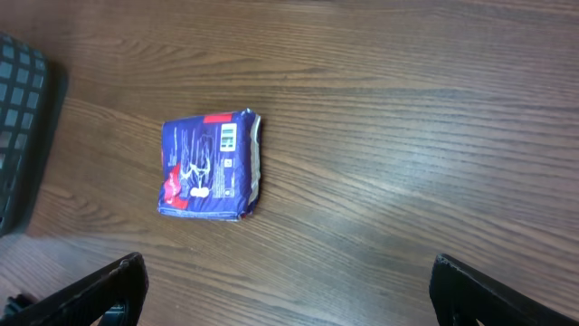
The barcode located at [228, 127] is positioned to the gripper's left.
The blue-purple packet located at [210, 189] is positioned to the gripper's left.
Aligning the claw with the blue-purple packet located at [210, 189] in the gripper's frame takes 89 millimeters to the left and 98 millimeters down.
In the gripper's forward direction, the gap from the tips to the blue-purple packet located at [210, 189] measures 221 millimeters.
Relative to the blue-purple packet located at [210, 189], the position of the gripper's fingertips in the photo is lower.
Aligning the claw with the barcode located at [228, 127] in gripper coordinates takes 70 millimeters to the left and 35 millimeters down.
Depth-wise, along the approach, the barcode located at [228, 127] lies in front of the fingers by 257 millimeters.
